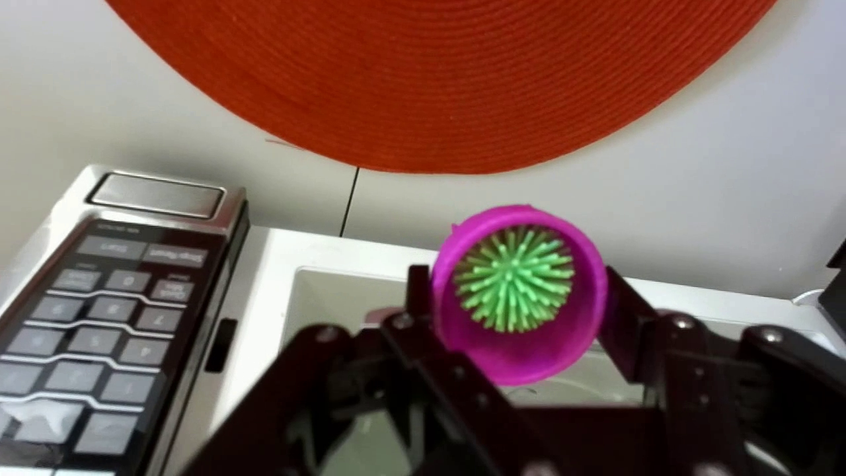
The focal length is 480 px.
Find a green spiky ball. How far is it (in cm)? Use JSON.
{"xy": [516, 278], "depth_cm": 15.9}
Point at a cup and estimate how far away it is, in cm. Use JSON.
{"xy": [521, 357], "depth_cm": 16.4}
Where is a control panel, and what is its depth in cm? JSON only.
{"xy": [85, 344], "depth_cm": 20.6}
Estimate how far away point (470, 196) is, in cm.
34.1
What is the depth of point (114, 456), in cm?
17.9
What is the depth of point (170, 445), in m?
0.209
